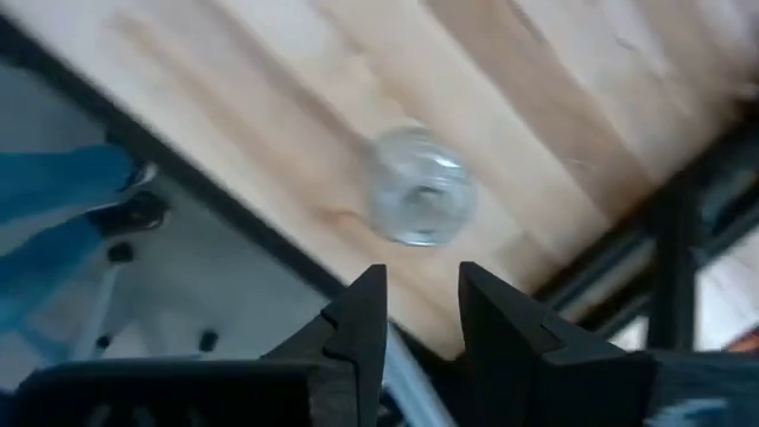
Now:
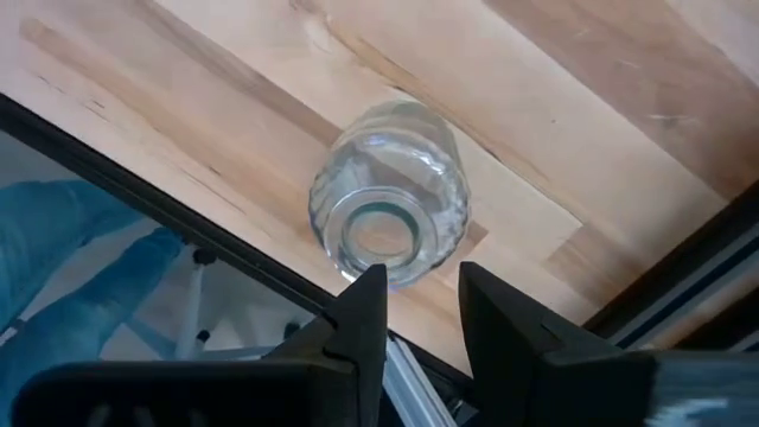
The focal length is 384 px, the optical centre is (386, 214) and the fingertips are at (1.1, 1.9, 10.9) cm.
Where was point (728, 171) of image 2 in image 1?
[612, 204]
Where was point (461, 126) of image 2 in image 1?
[452, 148]
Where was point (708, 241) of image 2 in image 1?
[600, 248]
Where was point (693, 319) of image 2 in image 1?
[584, 303]
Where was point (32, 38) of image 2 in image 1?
[117, 28]
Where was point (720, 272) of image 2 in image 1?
[606, 268]
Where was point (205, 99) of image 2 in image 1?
[260, 100]
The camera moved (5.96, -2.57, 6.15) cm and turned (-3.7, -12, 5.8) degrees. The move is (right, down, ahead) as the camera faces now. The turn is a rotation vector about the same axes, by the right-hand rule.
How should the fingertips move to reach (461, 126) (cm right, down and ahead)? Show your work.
Match in image 1: (452, 148)
Lens distortion: small
Corrected for the turn = (452, 148) rotated by (3.7, 12, -5.8) degrees = (532, 106)
Parallax in x = 532 - 461 = 71 px
Pixels from centre = 532 - 386 = 146 px
Depth = (focal length · move right - pixels from centre · move ahead) / parallax = (384 · 5.96 - 146 · 6.15) / 71 = (2288.64 - 897.9) / 71 = 1390.74 / 71 = 19.6 cm
Right of the camera = (x - centre x) · depth / focal length = (461 - 386) · 19.6 / 384 = 3.8 cm
Down from the camera = (y - centre y) · depth / focal length = (126 - 214) · 19.6 / 384 = -4.5 cm
From the fingertips = (right, down, depth) - fingertips = (3.8, -4.5, 19.6) - (1.1, 1.9, 10.9) = (2.7, -6.4, 8.7) cm
Is that point where the fingertips would close? no
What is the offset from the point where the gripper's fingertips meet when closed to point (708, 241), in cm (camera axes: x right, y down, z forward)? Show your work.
Match in image 1: (600, 248)
Lens distortion: small
Corrected for the turn = (600, 248) rotated by (3.7, 12, -5.8) degrees = (722, 197)
Parallax in y = 197 - 241 = -44 px
Pixels from centre = 197 - 214 = -17 px
Depth = (focal length · move down - pixels from centre · move ahead) / parallax = (384 · (-2.57) - (-17) · 6.15) / (-44) = (-986.88 - (-104.55)) / (-44) = -882.33 / (-44) = 20.1 cm
Right of the camera ≈ 17.1 cm
Down from the camera ≈ 1.4 cm
From the fingertips = (right, down, depth) - fingertips = (17.1, 1.4, 20.1) - (1.1, 1.9, 10.9) = (16.0, -0.5, 9.2) cm
Is that point where the fingertips would close? no
